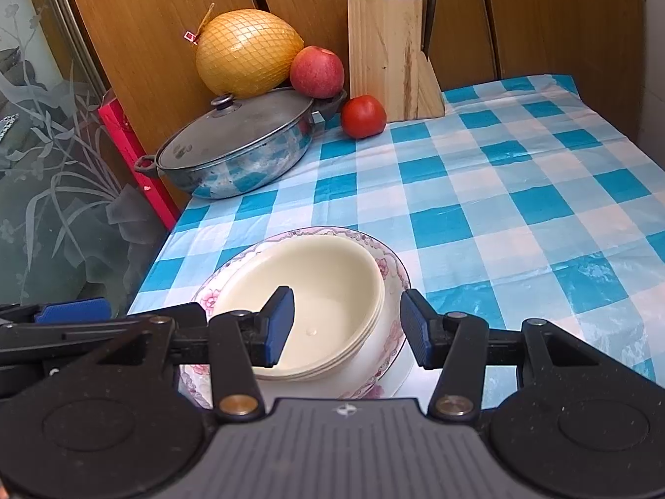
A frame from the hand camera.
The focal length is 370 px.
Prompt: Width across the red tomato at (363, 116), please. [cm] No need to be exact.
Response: Around 7cm.

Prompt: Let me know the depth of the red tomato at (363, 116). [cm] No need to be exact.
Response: Around 53cm.

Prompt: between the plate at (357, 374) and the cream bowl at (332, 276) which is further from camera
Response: The cream bowl.

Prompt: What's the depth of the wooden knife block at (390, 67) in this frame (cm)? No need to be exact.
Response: Around 53cm.

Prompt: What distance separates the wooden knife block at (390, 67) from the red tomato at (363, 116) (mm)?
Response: Around 92mm.

